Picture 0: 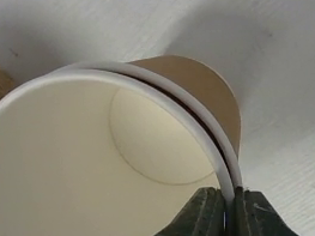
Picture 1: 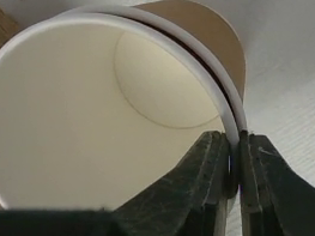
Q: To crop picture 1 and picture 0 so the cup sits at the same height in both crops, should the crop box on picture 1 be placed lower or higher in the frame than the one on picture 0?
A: Higher
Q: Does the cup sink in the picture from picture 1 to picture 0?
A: Yes
